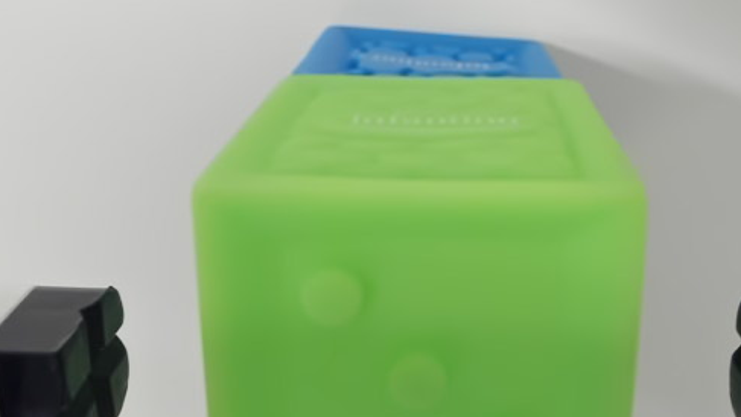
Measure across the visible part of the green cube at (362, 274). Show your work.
Physical size: about 5.2 cm
Edge pixels: (200, 274), (641, 274)
Size in pixels = 641 - 200 = 441 px
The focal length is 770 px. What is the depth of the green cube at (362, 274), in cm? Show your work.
Distance = focal length * physical size / size in pixels = 770 * 5.2 / 441 = 9.1 cm
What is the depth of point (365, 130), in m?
0.108
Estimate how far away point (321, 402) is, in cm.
9.4
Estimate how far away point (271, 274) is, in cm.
9.0
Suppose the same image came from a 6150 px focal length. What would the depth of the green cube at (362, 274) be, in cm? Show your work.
Distance = focal length * physical size / size in pixels = 6150 * 5.2 / 441 = 72.5 cm
